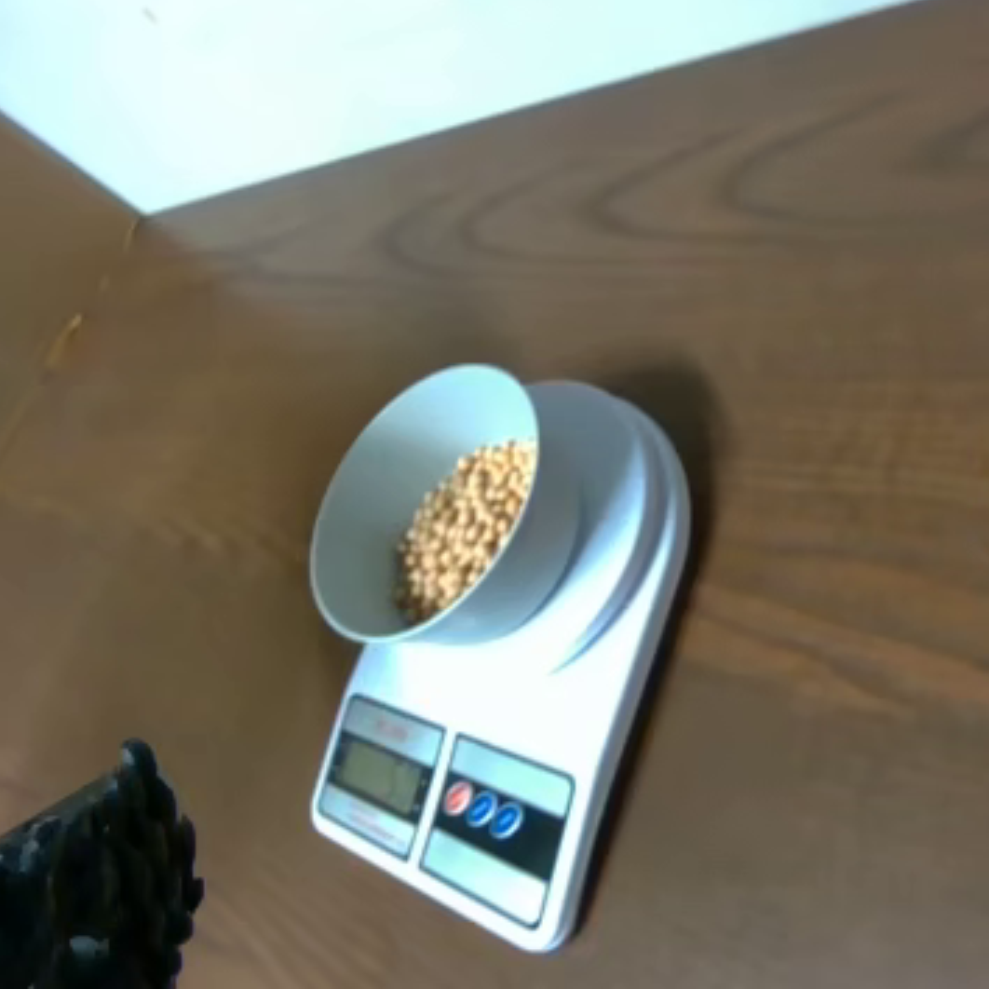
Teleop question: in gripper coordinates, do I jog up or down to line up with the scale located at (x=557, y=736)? down
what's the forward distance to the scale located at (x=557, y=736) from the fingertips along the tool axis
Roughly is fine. 0.20 m
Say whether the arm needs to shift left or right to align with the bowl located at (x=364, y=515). left
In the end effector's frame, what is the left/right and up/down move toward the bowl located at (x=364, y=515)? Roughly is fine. 0.10 m to the left, 0.11 m down
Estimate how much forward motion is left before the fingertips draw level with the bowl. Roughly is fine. 0.28 m
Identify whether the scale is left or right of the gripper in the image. left
